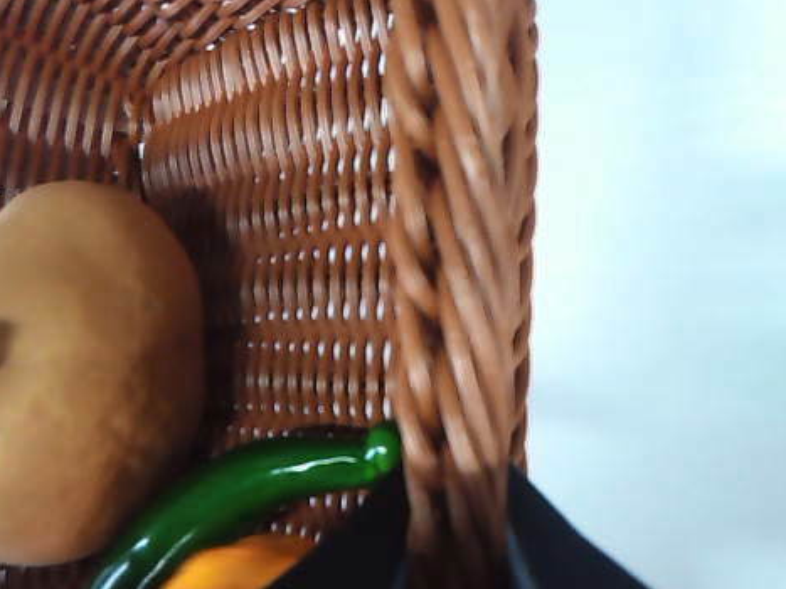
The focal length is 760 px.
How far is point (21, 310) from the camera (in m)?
0.175
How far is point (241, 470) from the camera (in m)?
0.182
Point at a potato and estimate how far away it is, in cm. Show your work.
Location: (54, 371)
Edges: (48, 564), (61, 182)
Size in the image = √((61 − 48)² + (564 − 182)²) = 382 px
Real size ≈ 9.5 cm
Distance from the camera = focal length × real size / size in the image = 760 × 9.5 / 382 = 18.9 cm
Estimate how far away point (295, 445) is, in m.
0.182
